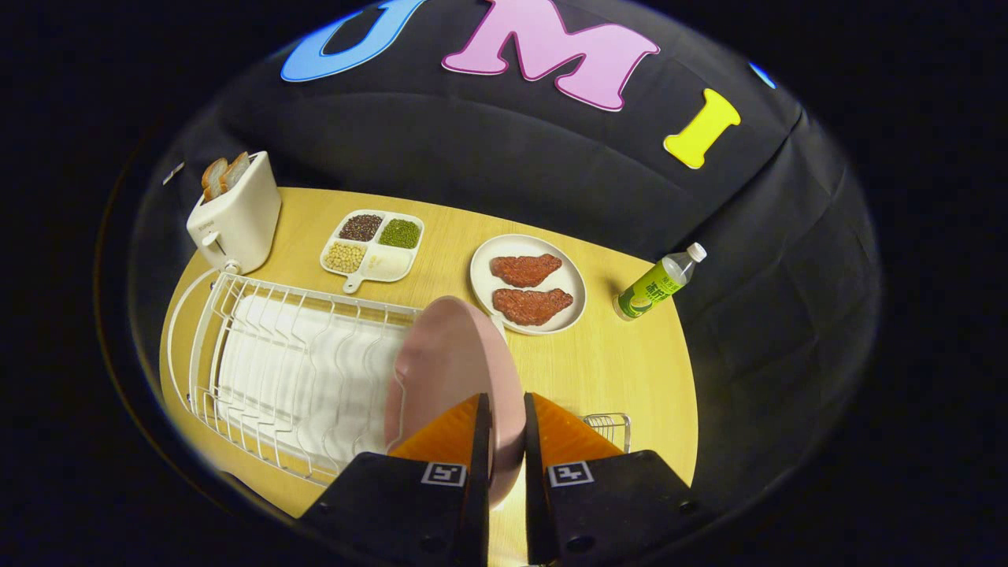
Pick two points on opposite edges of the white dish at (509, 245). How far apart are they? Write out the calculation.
Actual size ~ 20.6 cm
Opposite edges: (470, 266), (585, 304)
Size in the image = sqrt((585 - 470)**2 + (304 - 266)**2) = 121 px
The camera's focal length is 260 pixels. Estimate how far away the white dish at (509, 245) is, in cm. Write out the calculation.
Distance from the camera = focal length * actual size / size in the image = 260 * 20.6 / 121 = 44.3 cm
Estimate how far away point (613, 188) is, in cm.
53.9
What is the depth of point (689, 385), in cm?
41.7
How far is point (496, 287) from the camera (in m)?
0.413
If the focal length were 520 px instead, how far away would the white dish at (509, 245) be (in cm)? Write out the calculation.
Distance from the camera = focal length * actual size / size in the image = 520 * 20.6 / 121 = 88.5 cm
